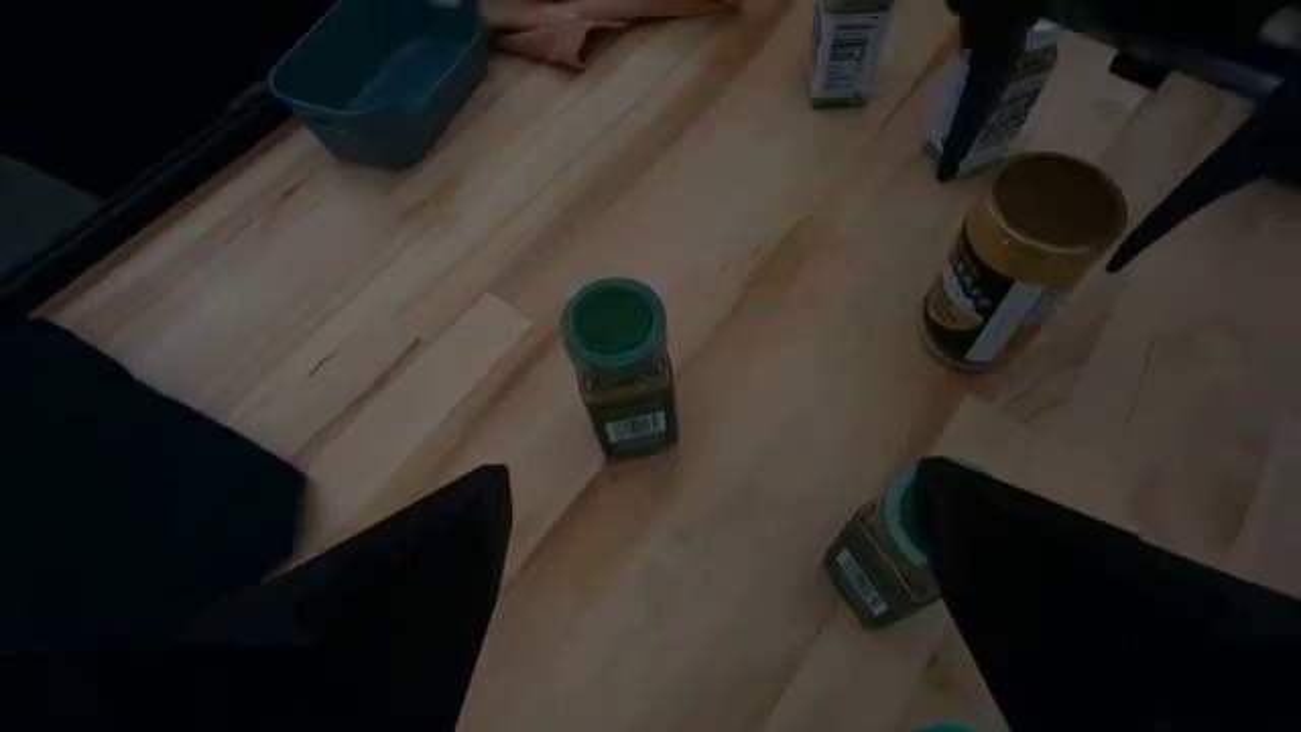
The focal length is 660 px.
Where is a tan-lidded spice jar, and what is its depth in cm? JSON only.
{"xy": [1045, 216], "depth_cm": 28.4}
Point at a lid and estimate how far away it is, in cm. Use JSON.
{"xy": [612, 322], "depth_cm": 28.1}
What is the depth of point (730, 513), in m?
0.347
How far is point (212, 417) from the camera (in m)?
0.394
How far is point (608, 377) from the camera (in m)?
0.278
